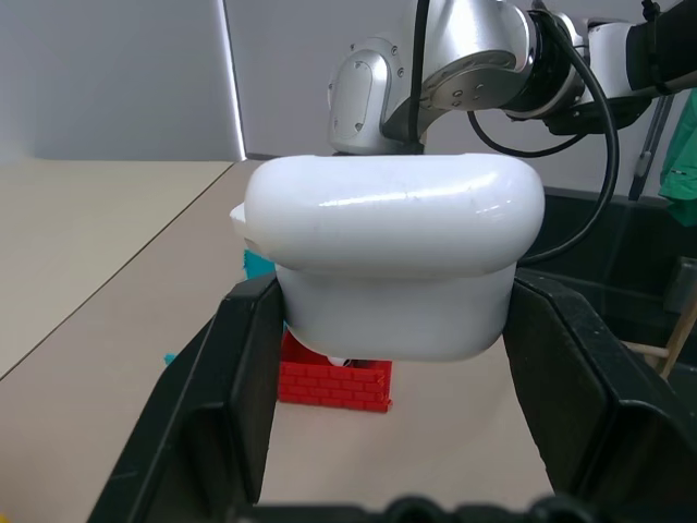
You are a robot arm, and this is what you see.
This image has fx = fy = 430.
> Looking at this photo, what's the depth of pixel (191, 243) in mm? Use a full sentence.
Pixel (191, 243) sits 446 mm from the camera.
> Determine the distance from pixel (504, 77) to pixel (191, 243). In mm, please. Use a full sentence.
The distance separating pixel (504, 77) and pixel (191, 243) is roughly 333 mm.
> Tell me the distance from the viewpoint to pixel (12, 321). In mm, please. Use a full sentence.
Seen from the camera, pixel (12, 321) lies at a depth of 331 mm.
